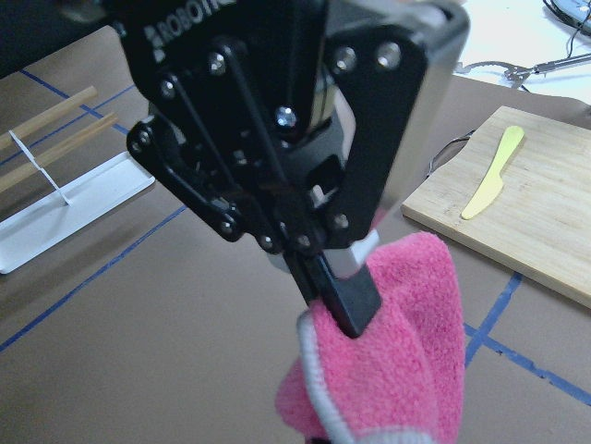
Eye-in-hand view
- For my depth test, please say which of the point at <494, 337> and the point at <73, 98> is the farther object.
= point at <73, 98>
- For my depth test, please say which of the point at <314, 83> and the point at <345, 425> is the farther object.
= point at <345, 425>
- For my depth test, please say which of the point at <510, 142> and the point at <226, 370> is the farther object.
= point at <510, 142>
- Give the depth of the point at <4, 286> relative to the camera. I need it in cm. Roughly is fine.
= 55
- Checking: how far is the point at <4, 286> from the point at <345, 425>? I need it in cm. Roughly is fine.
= 57
